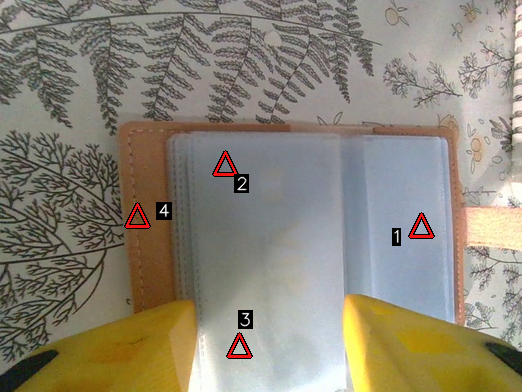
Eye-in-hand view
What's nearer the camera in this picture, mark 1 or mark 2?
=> mark 2
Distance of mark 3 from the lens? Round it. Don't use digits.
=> ten centimetres
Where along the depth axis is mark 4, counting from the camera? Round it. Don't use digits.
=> ten centimetres
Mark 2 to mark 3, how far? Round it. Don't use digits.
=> six centimetres
